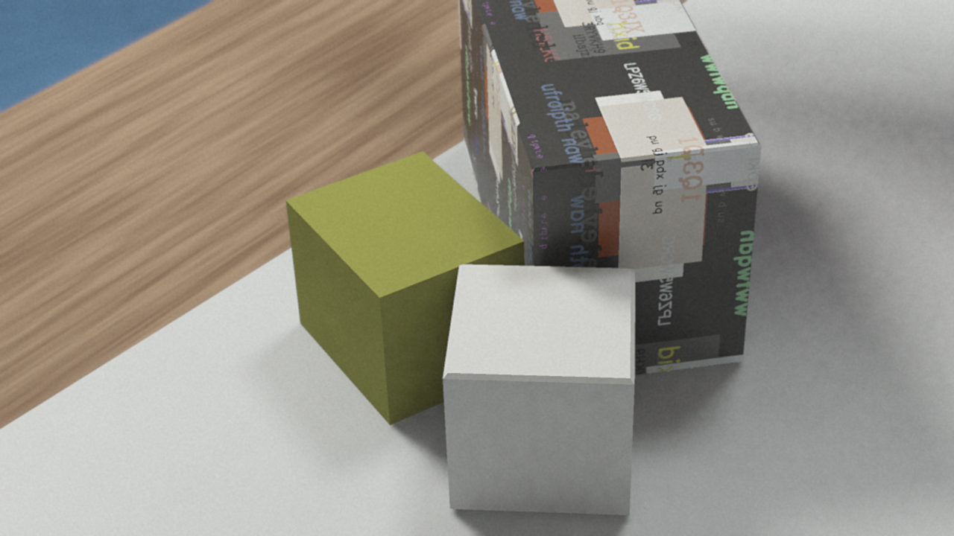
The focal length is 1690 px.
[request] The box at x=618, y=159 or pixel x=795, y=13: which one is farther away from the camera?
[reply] pixel x=795, y=13
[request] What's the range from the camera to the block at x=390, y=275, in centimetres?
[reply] 46.3
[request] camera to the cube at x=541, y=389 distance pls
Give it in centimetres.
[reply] 42.6
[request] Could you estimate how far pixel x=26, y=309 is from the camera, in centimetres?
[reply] 53.5
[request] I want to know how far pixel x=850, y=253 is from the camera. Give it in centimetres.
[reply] 54.2
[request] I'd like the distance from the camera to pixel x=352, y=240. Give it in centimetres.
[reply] 47.7
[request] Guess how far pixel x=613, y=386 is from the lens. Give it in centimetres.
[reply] 42.3
